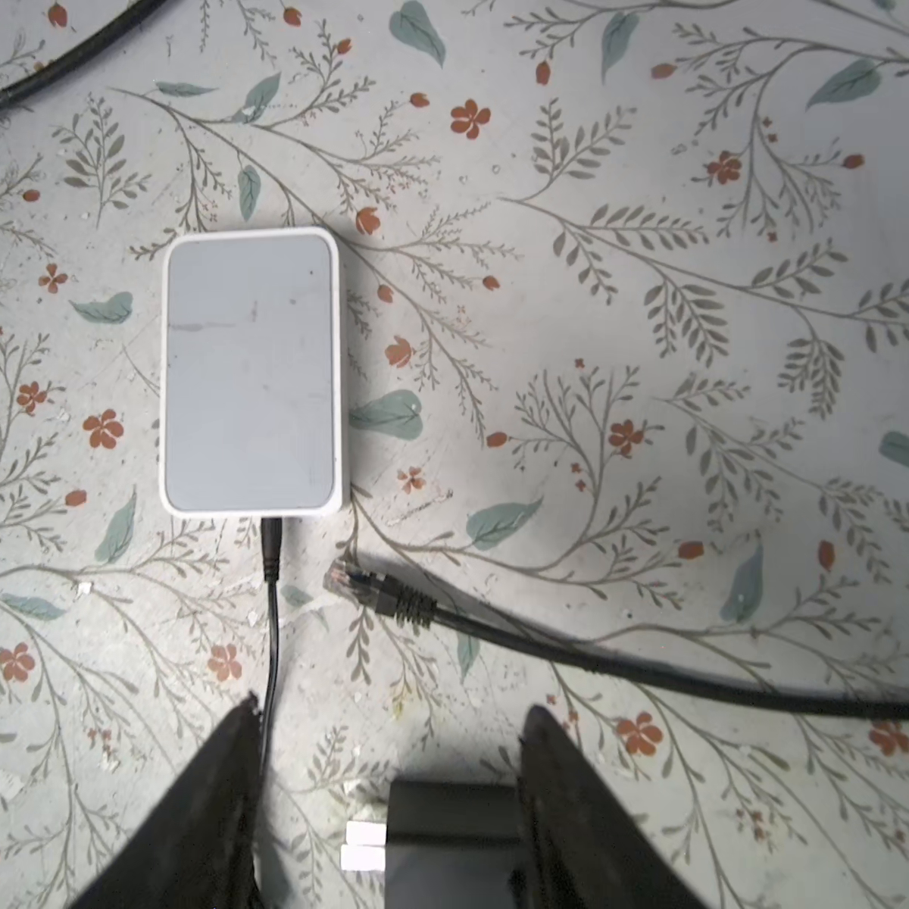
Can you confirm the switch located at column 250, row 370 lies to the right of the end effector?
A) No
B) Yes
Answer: A) No
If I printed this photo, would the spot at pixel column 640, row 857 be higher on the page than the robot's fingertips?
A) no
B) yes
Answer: A) no
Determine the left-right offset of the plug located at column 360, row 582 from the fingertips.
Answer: 0.010 m left.
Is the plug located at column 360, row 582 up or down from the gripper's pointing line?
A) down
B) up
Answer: A) down
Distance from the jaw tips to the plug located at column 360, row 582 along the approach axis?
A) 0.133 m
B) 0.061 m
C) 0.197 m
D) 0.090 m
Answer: D) 0.090 m
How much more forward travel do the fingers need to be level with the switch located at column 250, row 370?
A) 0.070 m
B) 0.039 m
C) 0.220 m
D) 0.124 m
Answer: D) 0.124 m
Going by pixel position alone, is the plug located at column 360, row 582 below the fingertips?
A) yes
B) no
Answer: B) no
